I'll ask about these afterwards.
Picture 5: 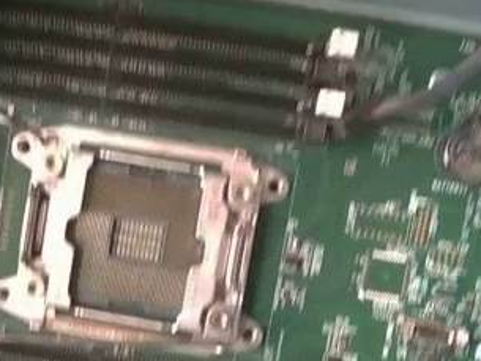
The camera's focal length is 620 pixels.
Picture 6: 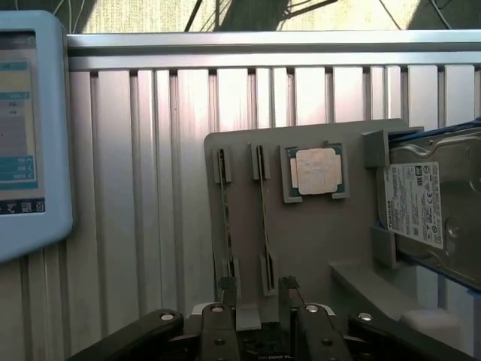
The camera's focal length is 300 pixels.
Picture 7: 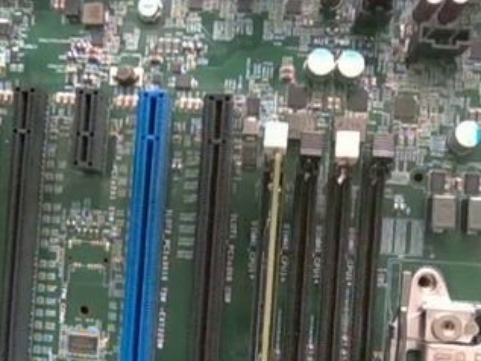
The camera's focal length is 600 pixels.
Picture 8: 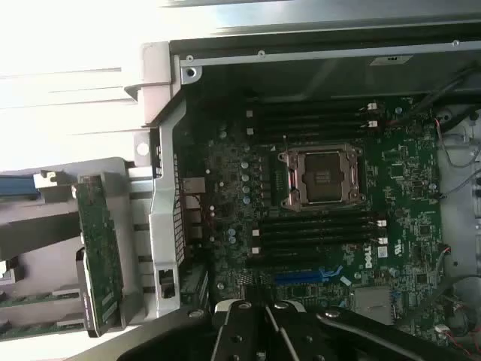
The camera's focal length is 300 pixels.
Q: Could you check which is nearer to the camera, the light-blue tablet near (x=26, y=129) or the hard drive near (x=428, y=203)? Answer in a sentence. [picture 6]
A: Looking at the light-blue tablet near (x=26, y=129) and the hard drive near (x=428, y=203), the camera sits closer to the hard drive.
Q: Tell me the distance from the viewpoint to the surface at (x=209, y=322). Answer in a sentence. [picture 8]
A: The surface at (x=209, y=322) lies at roughly 0.09 m from the camera.
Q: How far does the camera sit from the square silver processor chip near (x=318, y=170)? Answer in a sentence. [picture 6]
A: In camera coordinates, the square silver processor chip near (x=318, y=170) has a depth of 0.28 m.
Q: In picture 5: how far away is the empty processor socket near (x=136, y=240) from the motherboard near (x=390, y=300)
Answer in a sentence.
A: The estimated distance from the empty processor socket near (x=136, y=240) to the motherboard near (x=390, y=300) is 0.10 m.
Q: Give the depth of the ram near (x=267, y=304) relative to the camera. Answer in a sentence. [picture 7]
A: Seen from the camera, the ram near (x=267, y=304) lies at a depth of 0.18 m.
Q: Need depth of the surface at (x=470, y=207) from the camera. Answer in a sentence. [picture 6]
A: The camera is separated from the surface at (x=470, y=207) by 0.18 m.
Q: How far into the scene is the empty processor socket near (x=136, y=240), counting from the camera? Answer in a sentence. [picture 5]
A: The empty processor socket near (x=136, y=240) has a depth from the camera of 0.23 m.
